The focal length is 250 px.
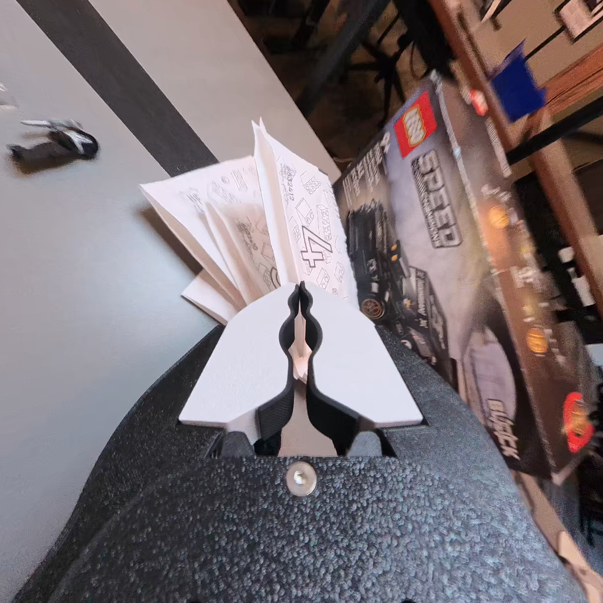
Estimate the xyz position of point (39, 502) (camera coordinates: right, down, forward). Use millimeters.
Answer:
(-131, 100, 126)

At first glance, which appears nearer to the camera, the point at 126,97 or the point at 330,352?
the point at 330,352

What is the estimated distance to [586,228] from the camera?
123.2 centimetres

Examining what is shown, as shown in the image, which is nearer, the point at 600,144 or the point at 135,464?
the point at 135,464

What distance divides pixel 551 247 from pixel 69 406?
1851 mm

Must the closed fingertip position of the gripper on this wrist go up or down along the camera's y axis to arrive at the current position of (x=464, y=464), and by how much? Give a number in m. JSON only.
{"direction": "down", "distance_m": 0.044}

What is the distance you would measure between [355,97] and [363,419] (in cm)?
221.2

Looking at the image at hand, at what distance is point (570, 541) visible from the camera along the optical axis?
478mm

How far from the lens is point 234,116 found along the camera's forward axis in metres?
0.25

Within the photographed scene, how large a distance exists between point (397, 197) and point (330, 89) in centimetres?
186.9

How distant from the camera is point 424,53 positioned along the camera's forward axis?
1.02m

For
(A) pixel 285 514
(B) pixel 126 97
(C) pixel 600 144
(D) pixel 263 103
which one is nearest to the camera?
(A) pixel 285 514

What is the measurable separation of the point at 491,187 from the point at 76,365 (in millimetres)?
276

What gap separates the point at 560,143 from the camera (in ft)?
4.64

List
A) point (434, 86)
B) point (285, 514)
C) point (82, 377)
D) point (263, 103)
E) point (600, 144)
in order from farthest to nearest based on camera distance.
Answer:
point (600, 144), point (263, 103), point (434, 86), point (82, 377), point (285, 514)

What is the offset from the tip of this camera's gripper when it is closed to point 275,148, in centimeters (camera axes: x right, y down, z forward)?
(-1.5, -8.4, 0.9)

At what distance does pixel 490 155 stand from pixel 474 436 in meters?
0.19

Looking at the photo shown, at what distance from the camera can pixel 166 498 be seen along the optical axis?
0.05 m

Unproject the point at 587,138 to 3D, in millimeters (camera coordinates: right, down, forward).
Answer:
(3666, -2084, 3244)

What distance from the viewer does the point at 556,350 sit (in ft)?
0.52

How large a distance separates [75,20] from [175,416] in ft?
0.97

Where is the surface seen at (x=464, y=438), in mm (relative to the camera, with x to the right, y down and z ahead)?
(39, 32, 60)

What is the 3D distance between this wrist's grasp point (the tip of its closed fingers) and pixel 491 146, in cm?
16.4

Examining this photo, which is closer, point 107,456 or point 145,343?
point 107,456

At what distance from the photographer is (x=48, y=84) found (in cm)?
16.6

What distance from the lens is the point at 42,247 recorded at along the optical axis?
14.8cm

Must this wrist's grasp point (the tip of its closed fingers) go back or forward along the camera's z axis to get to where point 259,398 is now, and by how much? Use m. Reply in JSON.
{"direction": "back", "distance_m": 0.075}
